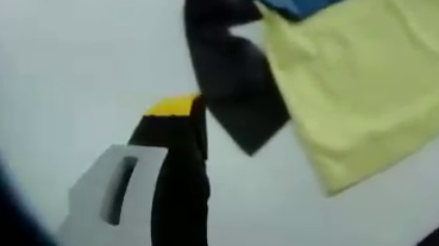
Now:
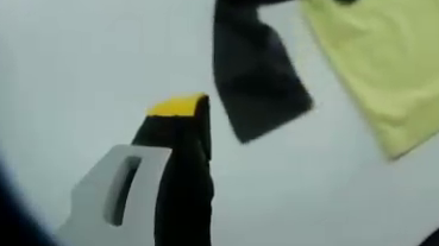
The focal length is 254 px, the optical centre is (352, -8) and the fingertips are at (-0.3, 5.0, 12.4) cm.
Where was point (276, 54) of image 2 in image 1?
[256, 66]
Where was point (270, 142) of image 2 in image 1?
[233, 166]
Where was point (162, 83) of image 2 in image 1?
[140, 97]
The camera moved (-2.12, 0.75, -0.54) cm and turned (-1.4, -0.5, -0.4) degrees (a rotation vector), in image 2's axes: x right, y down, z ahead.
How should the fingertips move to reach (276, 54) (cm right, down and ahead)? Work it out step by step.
Same point in image 1: (256, 66)
Lens distortion: too large to triangulate
Depth: about 26.5 cm
Right of the camera: about -8.3 cm
Down from the camera: about 6.7 cm
From the fingertips = (right, down, depth) - fingertips = (-8.3, 6.7, 26.5) - (-0.3, 5.0, 12.4) = (-8.0, 1.7, 14.1) cm
Between the fingers? no
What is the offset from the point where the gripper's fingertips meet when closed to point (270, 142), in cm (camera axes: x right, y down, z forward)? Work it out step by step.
Same point in image 1: (233, 166)
Lens distortion: too large to triangulate
Depth: about 19.8 cm
Right of the camera: about -7.6 cm
Down from the camera: about 13.9 cm
From the fingertips = (right, down, depth) - fingertips = (-7.6, 13.9, 19.8) - (-0.3, 5.0, 12.4) = (-7.3, 8.9, 7.4) cm
Between the fingers? no
